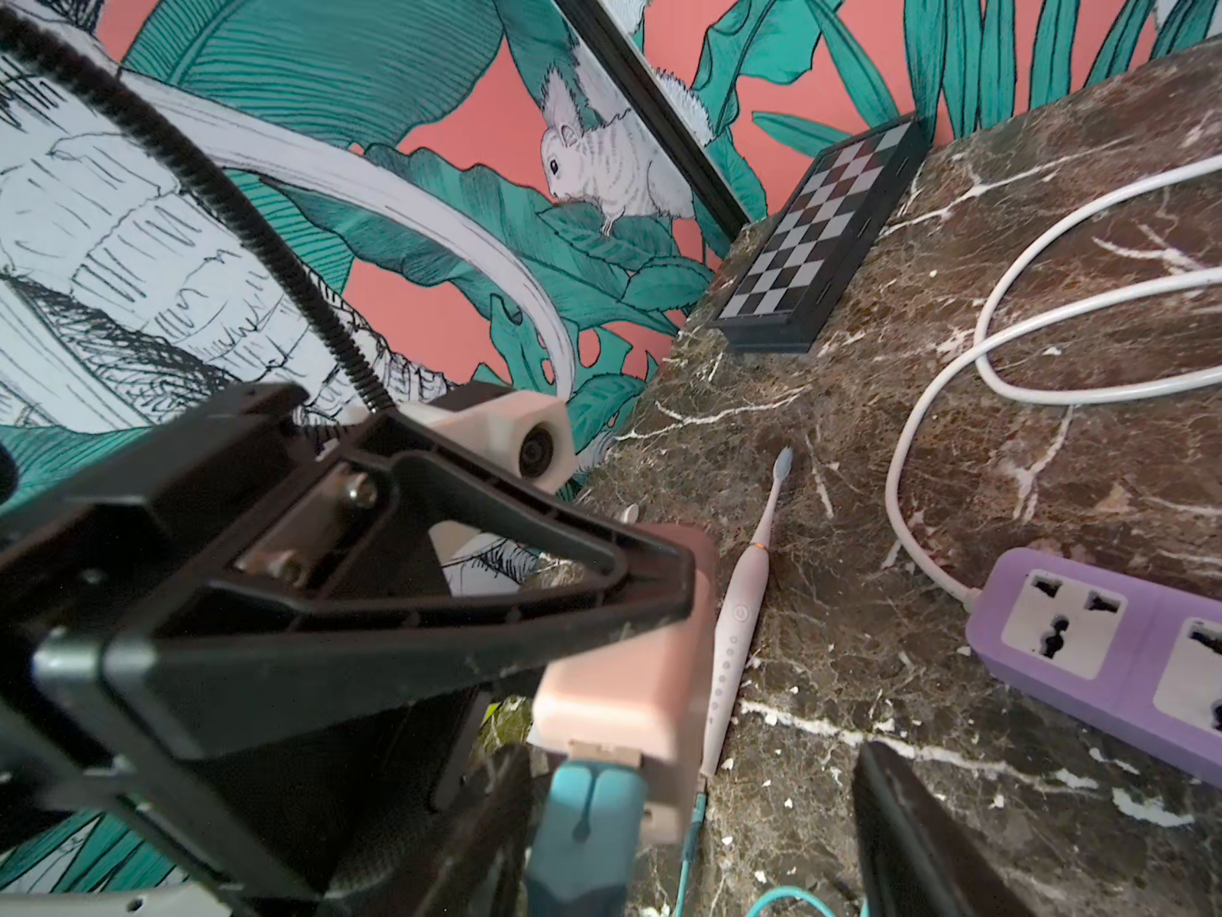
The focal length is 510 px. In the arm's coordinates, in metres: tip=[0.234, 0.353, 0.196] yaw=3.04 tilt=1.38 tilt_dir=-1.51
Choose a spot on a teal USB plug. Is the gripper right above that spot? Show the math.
Teal USB plug: pixel (588, 800)
Going straight down, the gripper lands at: (690, 765)
Gap right in the picture ~ -0.005 m
Gap up in the picture ~ -0.010 m
Picture right, in the arm's axes = (cos(yaw), sin(yaw)) = (cos(3.04), sin(3.04)) = (-0.995, 0.101)
Picture up, in the arm's axes = (-sin(yaw), cos(yaw)) = (-0.101, -0.995)
Move = gap right * picture right + gap up * picture up = -0.005 * (-0.995, 0.101) + (-0.010) * (-0.101, -0.995) = (0.006, 0.009) m
Goal = tip + move = (0.234, 0.353) + (0.006, 0.009) = (0.240, 0.362) m
Distance to move = sqrt(0.006**2 + 0.009**2) = 0.011 m
Lined up (within 0.02 m)? 0.011 < 0.02, so yes
